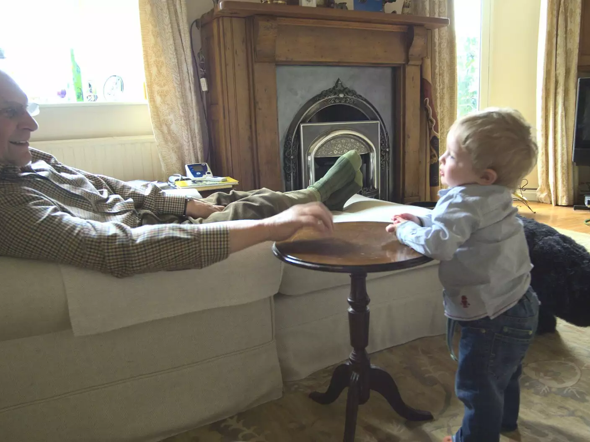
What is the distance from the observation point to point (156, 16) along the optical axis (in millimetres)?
2690

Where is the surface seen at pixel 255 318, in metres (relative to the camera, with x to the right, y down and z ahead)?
(-0.12, 0.29, 1.45)

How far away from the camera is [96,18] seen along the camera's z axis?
2.84 meters

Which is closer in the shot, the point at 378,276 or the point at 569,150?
the point at 378,276

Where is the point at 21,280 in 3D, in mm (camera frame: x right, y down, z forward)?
(-644, 140, 1157)

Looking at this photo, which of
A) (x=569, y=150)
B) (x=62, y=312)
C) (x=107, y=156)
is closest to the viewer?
(x=62, y=312)

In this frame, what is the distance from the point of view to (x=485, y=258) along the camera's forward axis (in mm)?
1091

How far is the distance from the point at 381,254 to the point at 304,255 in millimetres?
179

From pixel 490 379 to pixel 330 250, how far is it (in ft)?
1.55

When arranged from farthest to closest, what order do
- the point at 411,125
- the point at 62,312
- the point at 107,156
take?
the point at 411,125, the point at 107,156, the point at 62,312

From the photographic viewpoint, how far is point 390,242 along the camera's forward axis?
1.24 meters

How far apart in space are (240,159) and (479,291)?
1.92 m

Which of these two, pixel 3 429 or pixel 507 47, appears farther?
pixel 507 47

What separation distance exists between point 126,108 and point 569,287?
247 centimetres

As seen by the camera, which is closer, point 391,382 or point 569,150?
point 391,382

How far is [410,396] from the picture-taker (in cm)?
151

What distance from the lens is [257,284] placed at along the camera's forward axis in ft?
4.63

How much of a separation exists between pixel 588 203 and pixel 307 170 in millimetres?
2526

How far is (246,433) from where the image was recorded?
4.50ft

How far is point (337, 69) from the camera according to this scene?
3.07m

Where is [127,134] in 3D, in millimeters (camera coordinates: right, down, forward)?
(-998, -514, 2920)

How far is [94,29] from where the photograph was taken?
9.34 ft

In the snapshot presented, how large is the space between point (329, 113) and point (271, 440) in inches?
87.3
